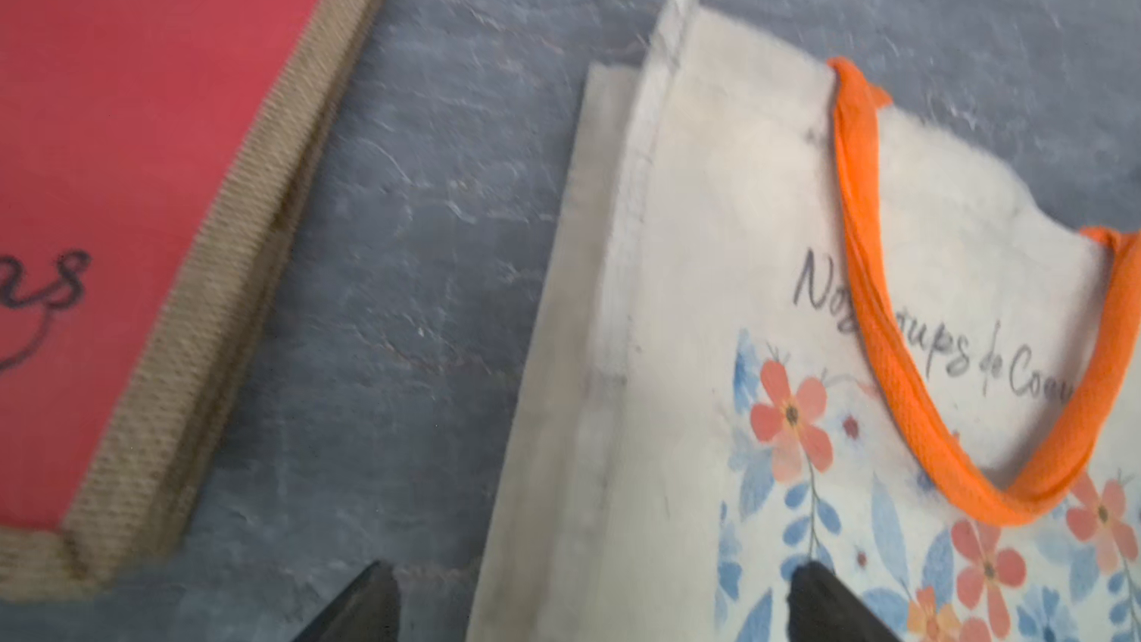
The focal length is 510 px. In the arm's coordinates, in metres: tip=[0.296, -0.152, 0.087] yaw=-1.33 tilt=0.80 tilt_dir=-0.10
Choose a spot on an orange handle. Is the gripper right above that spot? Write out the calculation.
Orange handle: at (1008, 506)
Spot straight below the gripper: (524, 522)
Error right in the image ≈ 0.184 m
Error up in the image ≈ 0.000 m
Image right, in the arm's axes = (cos(yaw), sin(yaw)) = (cos(-1.33), sin(-1.33)) = (0.238, -0.971)
Image up, in the arm's axes = (-sin(yaw), cos(yaw)) = (0.971, 0.238)
Move = error right × image right + error up × image up = 0.184 × (0.238, -0.971) + 0.000 × (0.971, 0.238) = (0.044, -0.179) m
Target = tip + move = (0.296, -0.152) + (0.044, -0.179) = (0.340, -0.331) m
Length of the move = √(0.044² + (-0.179)²) = 0.184 m
Lined up (within 0.02 m)? 0.184 ≥ 0.02, so no
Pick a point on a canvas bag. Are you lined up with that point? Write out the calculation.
Canvas bag: at (1105, 620)
Spot straight below the gripper: (524, 522)
Error right in the image ≈ 0.245 m
Error up in the image ≈ -0.045 m
Image right, in the arm's axes = (cos(yaw), sin(yaw)) = (cos(-1.33), sin(-1.33)) = (0.238, -0.971)
Image up, in the arm's axes = (-sin(yaw), cos(yaw)) = (0.971, 0.238)
Move = error right × image right + error up × image up = 0.245 × (0.238, -0.971) + (-0.045) × (0.971, 0.238) = (0.015, -0.249) m
Target = tip + move = (0.296, -0.152) + (0.015, -0.249) = (0.311, -0.401) m
Length of the move = √(0.015² + (-0.249)²) = 0.249 m
Lined up (within 0.02 m)? 0.249 ≥ 0.02, so no
